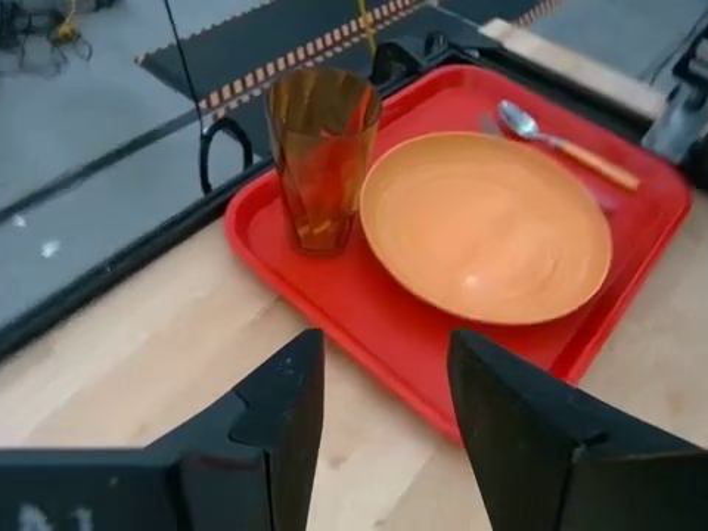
* **axial distance tip to the plate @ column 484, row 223:** 393 mm.
* **jaw tips to the tray @ column 382, row 325 forward along the tool axis:** 289 mm.
* **fingertip-to-cup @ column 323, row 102 lateral offset:** Left by 30 mm.
* **the plate left-right offset relative to the gripper:** Right by 134 mm.
* **the cup forward distance from tips along the gripper's pointing direction:** 325 mm.
